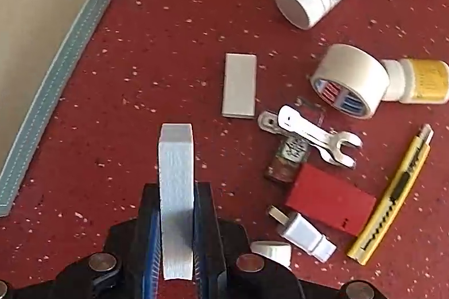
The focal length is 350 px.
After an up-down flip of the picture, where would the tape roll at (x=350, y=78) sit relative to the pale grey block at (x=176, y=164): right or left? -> right
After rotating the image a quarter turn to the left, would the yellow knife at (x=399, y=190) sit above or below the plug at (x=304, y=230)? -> above
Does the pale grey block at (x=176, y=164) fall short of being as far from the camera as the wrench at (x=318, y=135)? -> yes
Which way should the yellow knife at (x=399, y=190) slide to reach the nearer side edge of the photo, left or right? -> right
